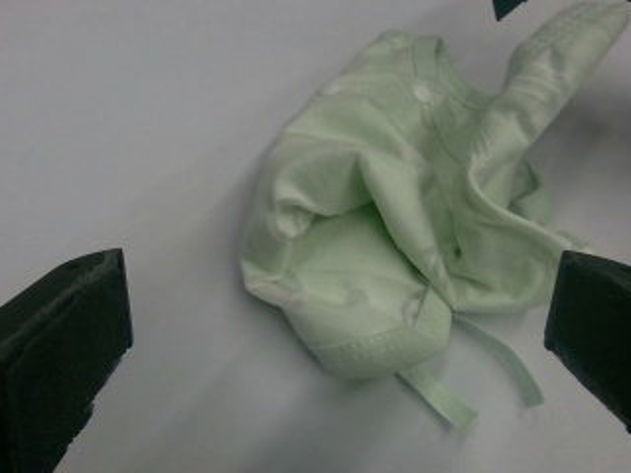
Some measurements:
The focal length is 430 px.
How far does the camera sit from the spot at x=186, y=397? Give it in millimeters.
about 127 millimeters
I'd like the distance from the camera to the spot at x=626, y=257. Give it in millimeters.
about 201 millimeters
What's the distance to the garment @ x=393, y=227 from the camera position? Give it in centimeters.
about 14.3 centimeters
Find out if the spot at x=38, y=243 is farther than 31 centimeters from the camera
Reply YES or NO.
NO
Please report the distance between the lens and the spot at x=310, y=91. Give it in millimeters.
about 232 millimeters
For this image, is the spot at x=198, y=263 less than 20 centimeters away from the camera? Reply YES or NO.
YES
